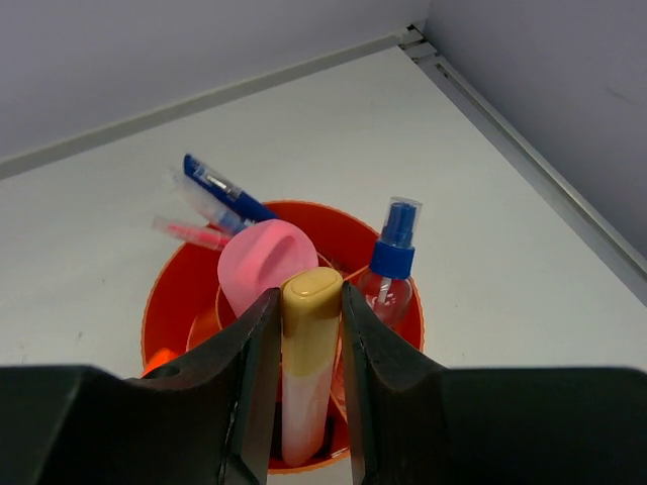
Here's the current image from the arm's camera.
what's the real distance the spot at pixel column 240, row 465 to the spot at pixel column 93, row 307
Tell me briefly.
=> About 11.4 inches.
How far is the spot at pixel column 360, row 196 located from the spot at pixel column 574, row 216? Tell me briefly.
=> roughly 8.1 inches
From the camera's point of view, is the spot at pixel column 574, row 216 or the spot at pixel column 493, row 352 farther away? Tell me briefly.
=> The spot at pixel column 574, row 216 is the more distant one.
